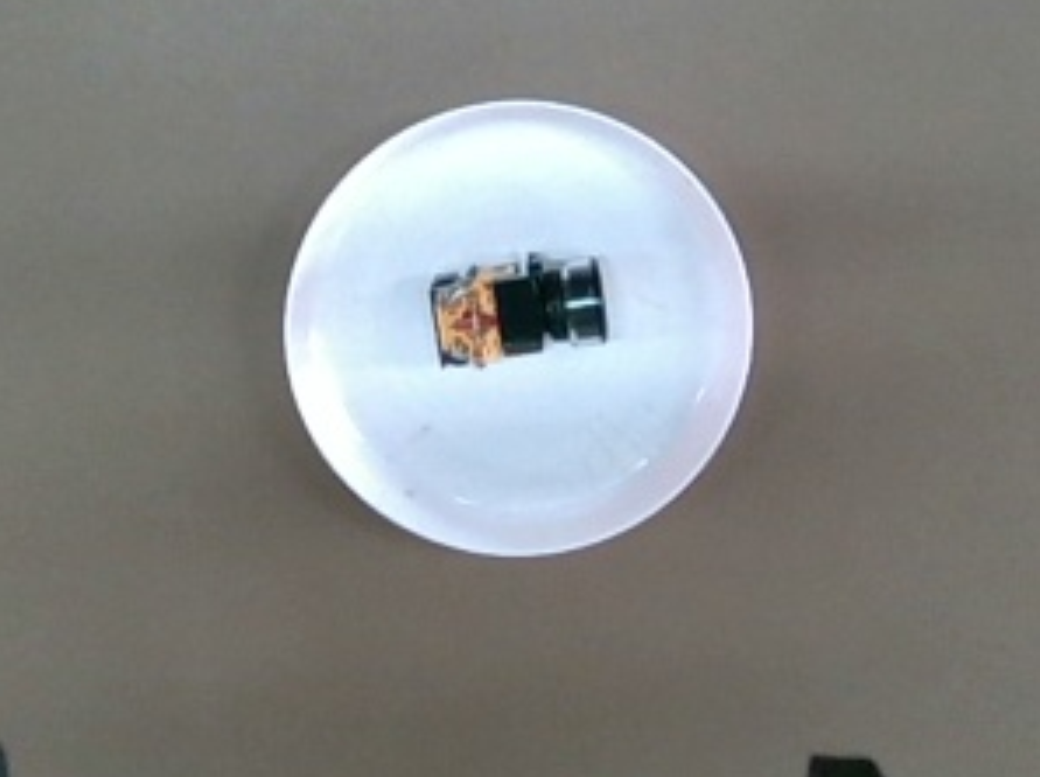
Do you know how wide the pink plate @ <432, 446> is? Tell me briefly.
Maybe 0.185 m.
